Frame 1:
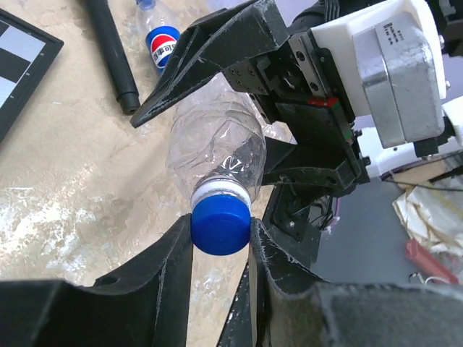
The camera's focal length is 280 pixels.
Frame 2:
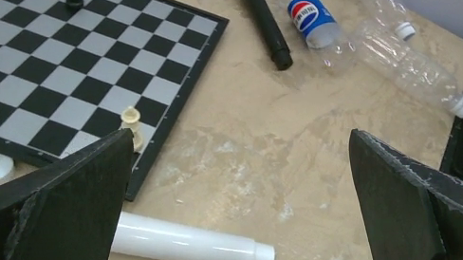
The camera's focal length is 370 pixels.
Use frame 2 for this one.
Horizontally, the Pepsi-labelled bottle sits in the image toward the right.
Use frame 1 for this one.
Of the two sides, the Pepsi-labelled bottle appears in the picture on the left.
